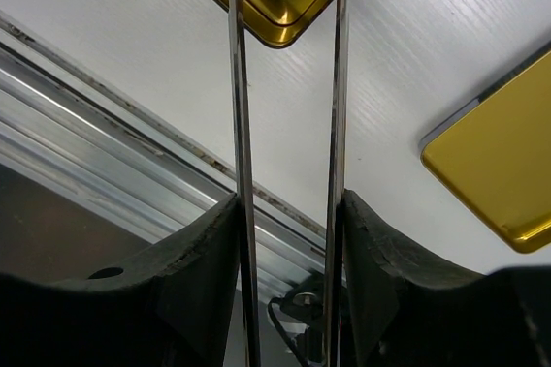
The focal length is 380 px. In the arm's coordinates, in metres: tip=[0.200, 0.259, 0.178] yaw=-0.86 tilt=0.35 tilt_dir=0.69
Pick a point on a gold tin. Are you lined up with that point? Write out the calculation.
Gold tin: at (527, 154)
Spot straight below the gripper: (296, 71)
Offset right in the image: about 0.192 m
Offset up in the image: about -0.073 m
Image right, in the arm's axes = (cos(yaw), sin(yaw)) = (cos(-0.86), sin(-0.86)) = (0.652, -0.758)
Image up, in the arm's axes = (-sin(yaw), cos(yaw)) = (0.758, 0.652)
Move = offset right * image right + offset up * image up = 0.192 * (0.652, -0.758) + (-0.073) * (0.758, 0.652) = (0.070, -0.193) m
Target = tip + move = (0.200, 0.259) + (0.070, -0.193) = (0.270, 0.066) m
Length of the move = sqrt(0.070^2 + (-0.193)^2) = 0.205 m
Lined up (within 0.02 m)? 0.205 >= 0.02, so no
